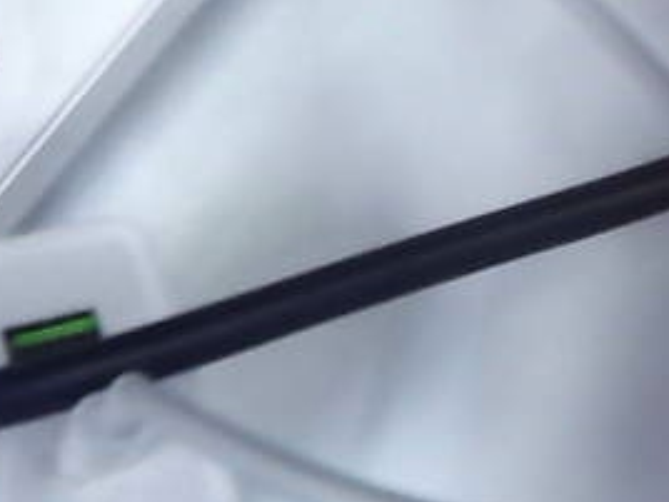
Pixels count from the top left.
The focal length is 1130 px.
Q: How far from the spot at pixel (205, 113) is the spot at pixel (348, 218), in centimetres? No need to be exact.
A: 3 centimeters
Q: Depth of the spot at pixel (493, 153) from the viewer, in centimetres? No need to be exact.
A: 20 centimeters
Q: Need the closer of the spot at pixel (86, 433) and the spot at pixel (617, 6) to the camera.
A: the spot at pixel (86, 433)
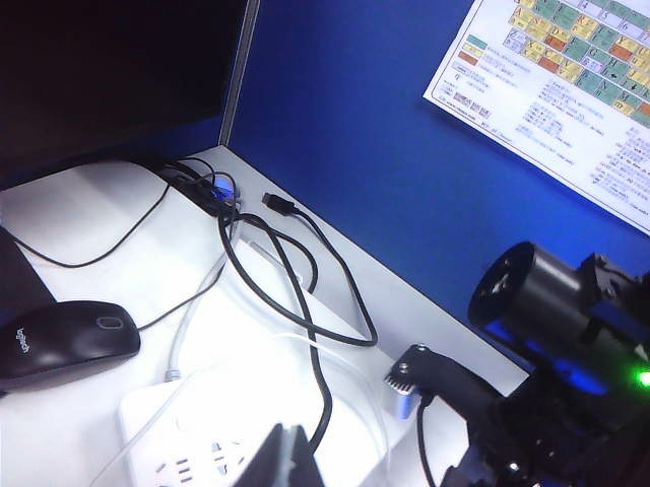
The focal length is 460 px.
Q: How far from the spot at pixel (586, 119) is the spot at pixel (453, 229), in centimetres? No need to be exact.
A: 20 centimeters
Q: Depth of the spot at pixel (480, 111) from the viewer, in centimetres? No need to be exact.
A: 49 centimeters
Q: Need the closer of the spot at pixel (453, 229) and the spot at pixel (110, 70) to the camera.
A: the spot at pixel (110, 70)
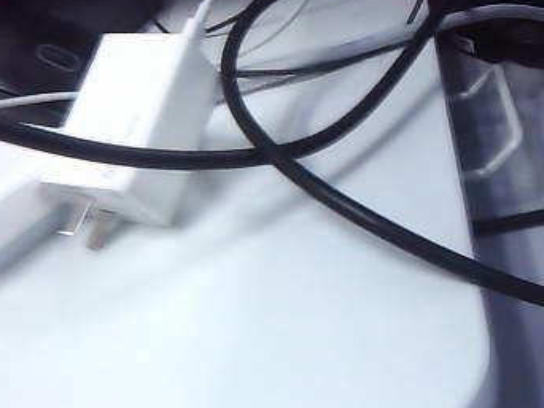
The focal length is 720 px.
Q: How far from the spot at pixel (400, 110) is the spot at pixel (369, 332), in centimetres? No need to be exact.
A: 15 centimeters
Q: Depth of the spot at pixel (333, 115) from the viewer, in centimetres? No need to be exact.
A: 34 centimeters
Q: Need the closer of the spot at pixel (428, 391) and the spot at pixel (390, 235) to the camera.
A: the spot at pixel (428, 391)
